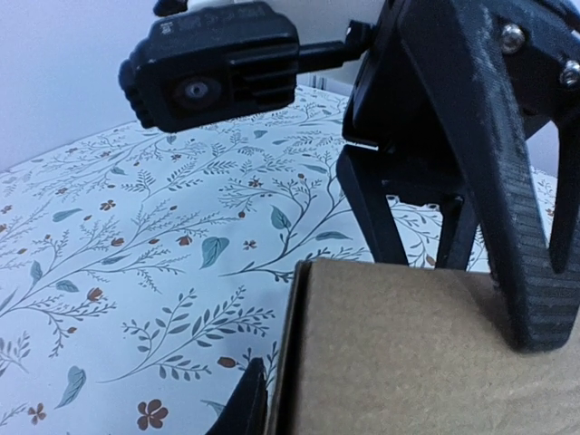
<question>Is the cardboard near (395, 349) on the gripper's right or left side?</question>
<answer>Hmm, right.</answer>
